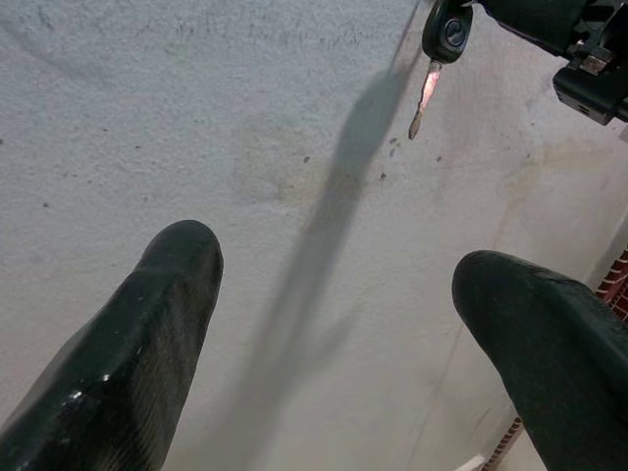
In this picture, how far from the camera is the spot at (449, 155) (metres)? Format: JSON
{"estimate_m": 0.318}

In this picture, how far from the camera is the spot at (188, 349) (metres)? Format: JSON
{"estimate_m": 0.078}

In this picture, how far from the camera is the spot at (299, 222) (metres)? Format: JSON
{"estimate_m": 0.277}

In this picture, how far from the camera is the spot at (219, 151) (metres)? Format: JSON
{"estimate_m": 0.221}

